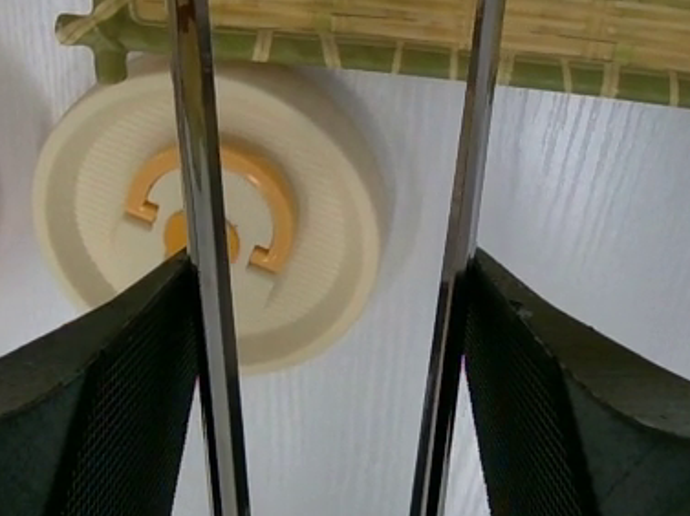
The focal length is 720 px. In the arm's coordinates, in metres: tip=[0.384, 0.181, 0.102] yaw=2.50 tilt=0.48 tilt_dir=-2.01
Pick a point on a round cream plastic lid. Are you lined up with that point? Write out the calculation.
Round cream plastic lid: pixel (301, 174)
Spot straight below the gripper: (360, 114)
Error right in the image ≈ -0.017 m
Error up in the image ≈ -0.017 m
Image right, in the arm's axes = (cos(yaw), sin(yaw)) = (cos(2.50), sin(2.50)) = (-0.801, 0.598)
Image up, in the arm's axes = (-sin(yaw), cos(yaw)) = (-0.598, -0.801)
Move = error right × image right + error up × image up = -0.017 × (-0.801, 0.598) + (-0.017) × (-0.598, -0.801) = (0.024, 0.003) m
Goal = tip + move = (0.384, 0.181) + (0.024, 0.003) = (0.408, 0.184) m
Distance to move = √(0.024² + 0.003²) = 0.024 m
Lined up (within 0.02 m)? 0.024 ≥ 0.02, so no
